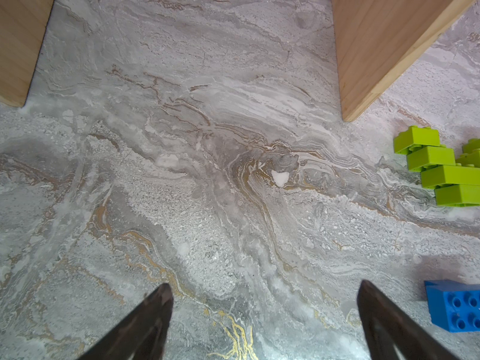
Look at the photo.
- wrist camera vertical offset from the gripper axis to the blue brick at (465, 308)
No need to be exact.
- 4 inches down
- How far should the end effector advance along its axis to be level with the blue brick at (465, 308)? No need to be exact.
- 2 inches
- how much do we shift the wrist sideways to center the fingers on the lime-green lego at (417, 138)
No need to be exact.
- 7 inches right
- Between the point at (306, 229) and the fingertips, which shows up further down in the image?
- the fingertips
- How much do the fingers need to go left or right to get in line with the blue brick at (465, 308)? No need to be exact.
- 7 inches right
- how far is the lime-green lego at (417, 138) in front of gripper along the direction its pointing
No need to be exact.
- 6 inches
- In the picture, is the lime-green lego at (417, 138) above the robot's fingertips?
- yes
